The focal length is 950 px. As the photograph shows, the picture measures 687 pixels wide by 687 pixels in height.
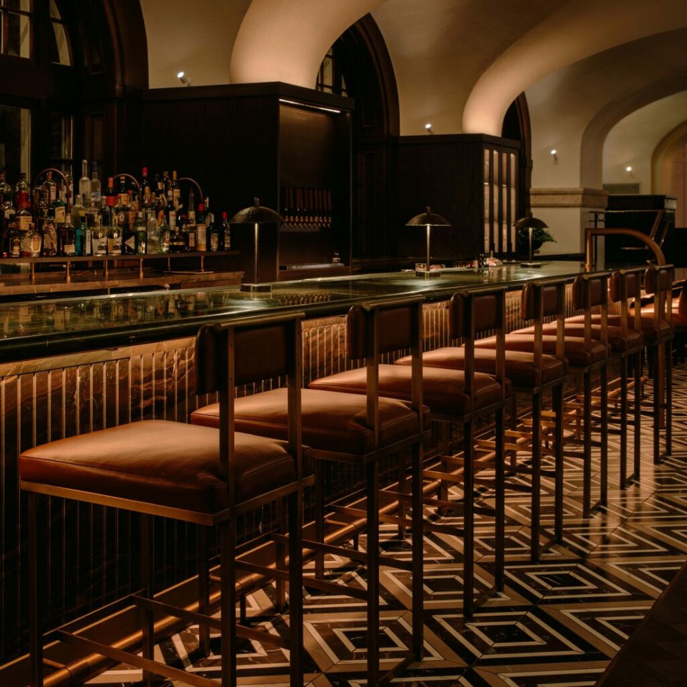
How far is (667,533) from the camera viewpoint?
177 inches

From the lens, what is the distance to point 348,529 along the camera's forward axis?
397cm

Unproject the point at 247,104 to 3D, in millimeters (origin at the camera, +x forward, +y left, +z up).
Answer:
(7000, 708, 1755)

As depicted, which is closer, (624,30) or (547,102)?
(624,30)

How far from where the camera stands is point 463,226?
10.2 meters

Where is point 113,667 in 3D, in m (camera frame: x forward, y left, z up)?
(3.10, 0.75, -1.06)

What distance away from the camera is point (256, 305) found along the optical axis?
330 centimetres

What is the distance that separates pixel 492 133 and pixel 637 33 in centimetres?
189

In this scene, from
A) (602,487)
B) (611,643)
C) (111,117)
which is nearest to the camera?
(611,643)

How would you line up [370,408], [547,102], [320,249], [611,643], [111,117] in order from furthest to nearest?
[547,102]
[320,249]
[111,117]
[611,643]
[370,408]

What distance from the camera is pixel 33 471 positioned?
94.3 inches

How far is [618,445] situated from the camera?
631cm

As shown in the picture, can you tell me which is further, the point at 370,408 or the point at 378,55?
the point at 378,55

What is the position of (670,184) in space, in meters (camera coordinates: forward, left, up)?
(20.44, -7.03, 3.41)

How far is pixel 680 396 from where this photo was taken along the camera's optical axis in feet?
26.8

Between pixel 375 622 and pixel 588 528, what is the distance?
200 centimetres

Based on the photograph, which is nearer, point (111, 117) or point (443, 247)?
point (111, 117)

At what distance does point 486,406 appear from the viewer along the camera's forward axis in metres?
3.47

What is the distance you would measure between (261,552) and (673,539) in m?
1.95

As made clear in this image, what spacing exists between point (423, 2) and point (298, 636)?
7598 millimetres

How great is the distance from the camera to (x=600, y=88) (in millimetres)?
12727

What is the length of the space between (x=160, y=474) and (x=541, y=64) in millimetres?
9367

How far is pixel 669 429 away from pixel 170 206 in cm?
365
